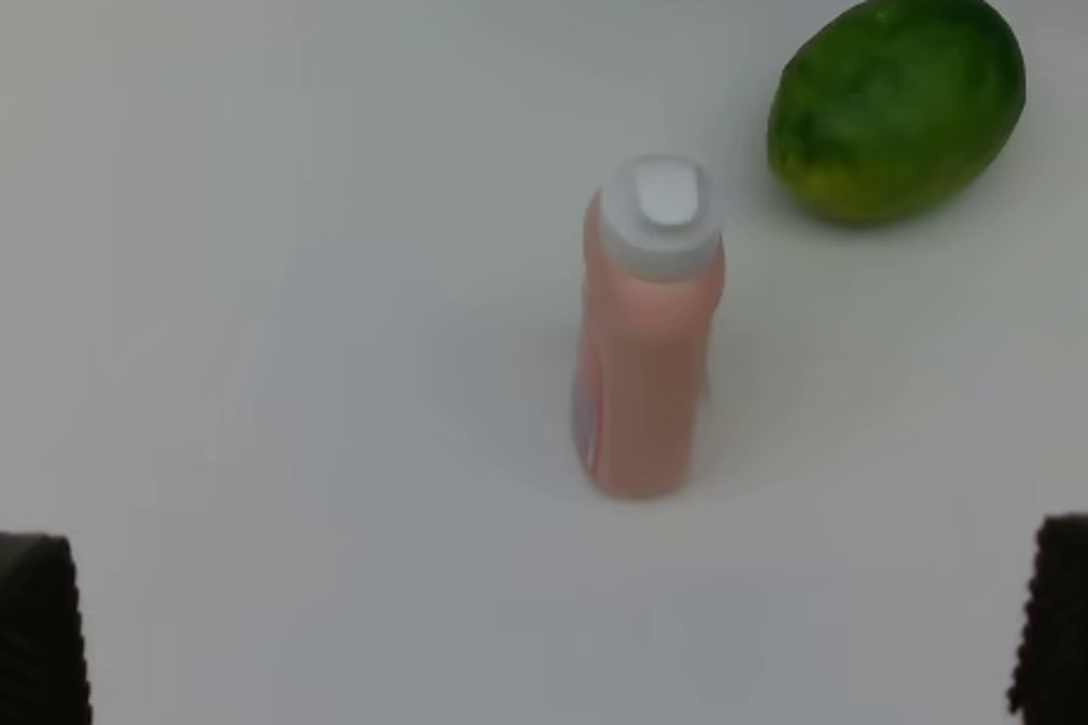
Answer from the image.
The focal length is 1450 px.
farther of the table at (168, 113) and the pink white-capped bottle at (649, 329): The table
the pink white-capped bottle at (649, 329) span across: 31 mm
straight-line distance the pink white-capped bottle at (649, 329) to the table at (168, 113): 219 mm
